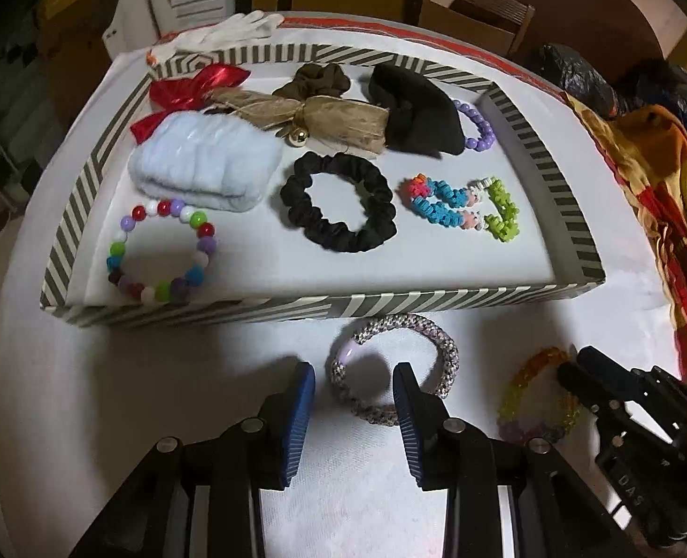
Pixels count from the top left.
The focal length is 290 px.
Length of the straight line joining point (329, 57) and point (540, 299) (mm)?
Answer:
255 millimetres
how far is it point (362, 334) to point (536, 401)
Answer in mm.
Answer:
118 millimetres
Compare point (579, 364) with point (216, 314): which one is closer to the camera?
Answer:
Point (216, 314)
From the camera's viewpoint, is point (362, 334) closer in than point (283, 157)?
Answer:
Yes
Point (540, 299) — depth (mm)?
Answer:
153 millimetres
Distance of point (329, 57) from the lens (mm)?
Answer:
200 millimetres
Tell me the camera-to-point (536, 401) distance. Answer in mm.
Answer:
134 millimetres
